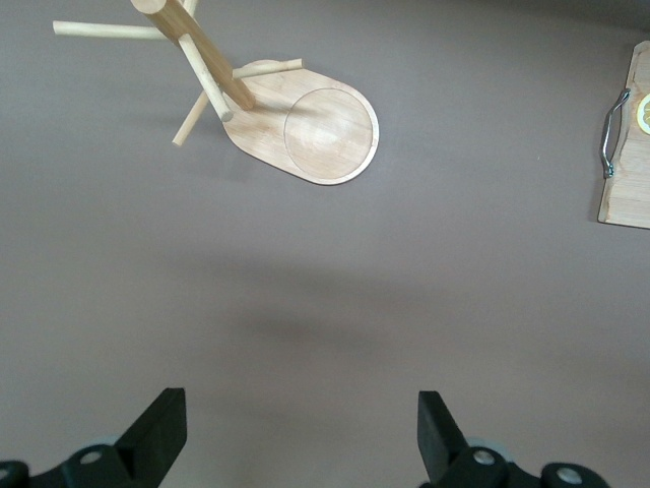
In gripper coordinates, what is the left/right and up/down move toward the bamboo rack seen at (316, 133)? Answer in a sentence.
Shift 6mm to the left and 184mm up.
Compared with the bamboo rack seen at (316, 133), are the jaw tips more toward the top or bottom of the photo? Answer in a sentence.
The jaw tips are nearer the bottom of the photo than the bamboo rack seen at (316, 133).
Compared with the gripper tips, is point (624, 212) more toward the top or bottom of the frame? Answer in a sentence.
Point (624, 212) is nearer the top of the frame than the gripper tips.
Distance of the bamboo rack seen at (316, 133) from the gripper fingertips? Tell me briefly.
Looks like 427mm.
